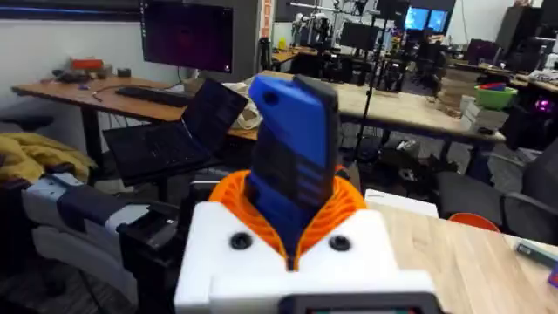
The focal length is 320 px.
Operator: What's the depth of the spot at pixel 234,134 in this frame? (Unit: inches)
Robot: 56.6 in
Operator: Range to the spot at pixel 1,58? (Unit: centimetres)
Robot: 161.3 cm
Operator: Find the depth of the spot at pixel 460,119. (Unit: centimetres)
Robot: 215.5 cm
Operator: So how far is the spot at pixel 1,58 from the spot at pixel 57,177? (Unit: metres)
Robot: 1.696 m
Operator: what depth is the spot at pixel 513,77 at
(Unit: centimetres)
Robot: 430.4 cm
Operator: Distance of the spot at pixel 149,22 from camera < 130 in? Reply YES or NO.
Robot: YES
